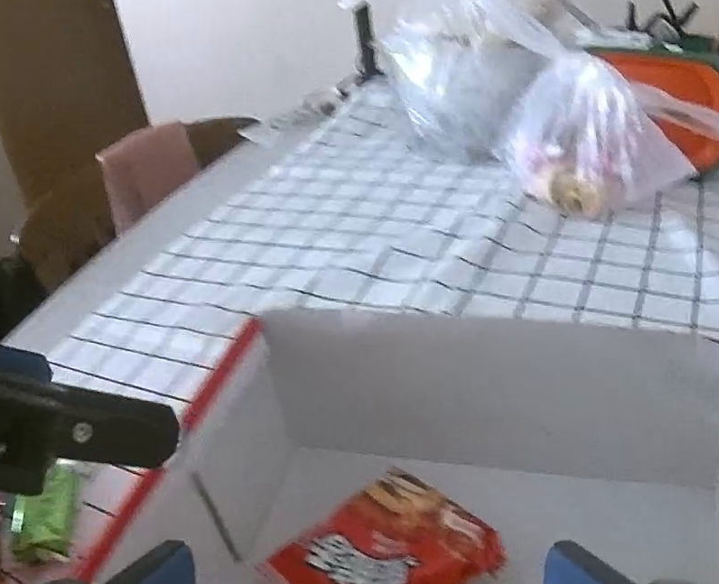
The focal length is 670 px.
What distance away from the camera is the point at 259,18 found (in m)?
1.23

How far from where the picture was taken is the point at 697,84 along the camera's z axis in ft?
1.98

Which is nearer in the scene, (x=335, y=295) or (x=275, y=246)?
(x=335, y=295)

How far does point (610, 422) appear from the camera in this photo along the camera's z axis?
0.35 m

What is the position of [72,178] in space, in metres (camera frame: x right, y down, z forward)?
(-0.441, -0.188, 0.971)

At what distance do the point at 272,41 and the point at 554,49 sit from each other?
77.3 cm

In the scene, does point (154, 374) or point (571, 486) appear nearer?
point (571, 486)

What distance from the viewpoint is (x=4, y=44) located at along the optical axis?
6.949ft

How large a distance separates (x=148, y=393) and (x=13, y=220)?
206.8cm

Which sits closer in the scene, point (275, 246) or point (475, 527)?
point (475, 527)

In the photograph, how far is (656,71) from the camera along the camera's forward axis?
616 mm

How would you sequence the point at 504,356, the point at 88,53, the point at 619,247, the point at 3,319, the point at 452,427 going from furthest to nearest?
the point at 88,53 → the point at 3,319 → the point at 619,247 → the point at 452,427 → the point at 504,356

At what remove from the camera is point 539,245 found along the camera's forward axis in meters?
0.61

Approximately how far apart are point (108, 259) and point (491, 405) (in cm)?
54.2

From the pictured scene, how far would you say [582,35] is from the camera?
701 mm

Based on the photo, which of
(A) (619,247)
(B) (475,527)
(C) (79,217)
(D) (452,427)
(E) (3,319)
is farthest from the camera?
(C) (79,217)

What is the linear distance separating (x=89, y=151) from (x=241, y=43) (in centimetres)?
158.7

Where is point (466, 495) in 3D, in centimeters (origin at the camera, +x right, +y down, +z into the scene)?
(6.4, 12.0, 38.3)

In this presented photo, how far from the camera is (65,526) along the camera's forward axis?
39.0 cm

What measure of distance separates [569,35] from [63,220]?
752 mm

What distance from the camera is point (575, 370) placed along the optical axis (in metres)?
0.34

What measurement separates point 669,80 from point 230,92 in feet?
3.14

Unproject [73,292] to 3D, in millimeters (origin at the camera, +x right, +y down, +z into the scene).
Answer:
(-320, -8, 710)
